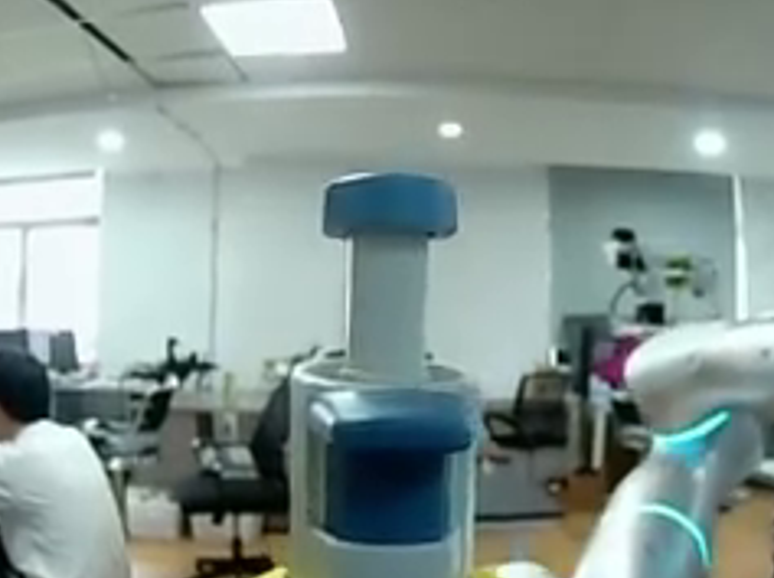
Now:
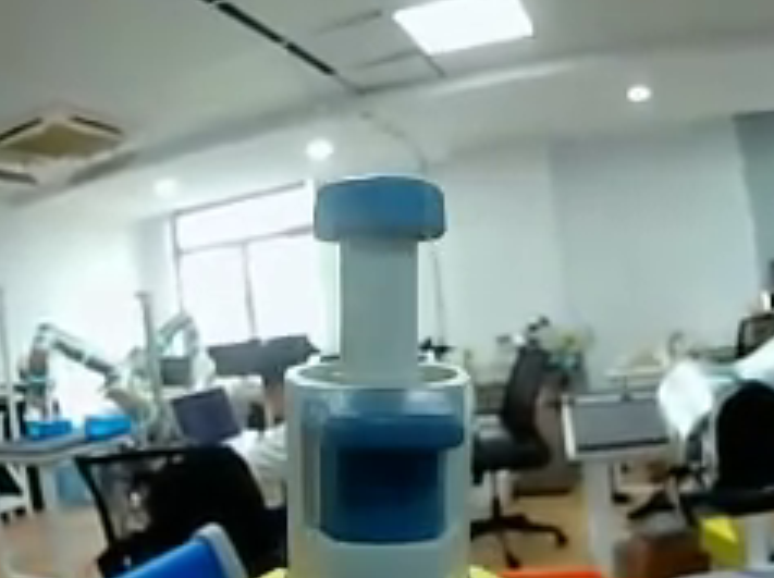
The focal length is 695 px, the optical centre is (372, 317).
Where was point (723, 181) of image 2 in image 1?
[525, 229]
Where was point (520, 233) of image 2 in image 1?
[307, 255]
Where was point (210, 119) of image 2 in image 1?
[2, 92]
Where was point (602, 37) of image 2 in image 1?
[421, 67]
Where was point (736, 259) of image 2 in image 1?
[529, 311]
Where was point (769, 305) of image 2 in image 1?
[554, 361]
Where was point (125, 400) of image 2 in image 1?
out of view
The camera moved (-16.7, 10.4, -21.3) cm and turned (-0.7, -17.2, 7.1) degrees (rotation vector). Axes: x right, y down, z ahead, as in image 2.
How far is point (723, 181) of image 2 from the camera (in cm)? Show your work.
Same point in image 1: (525, 229)
Lens distortion: too large to triangulate
Depth ≈ 500.8 cm
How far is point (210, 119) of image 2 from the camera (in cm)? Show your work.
Same point in image 1: (2, 92)
Lens distortion: too large to triangulate
Depth ≈ 439.0 cm
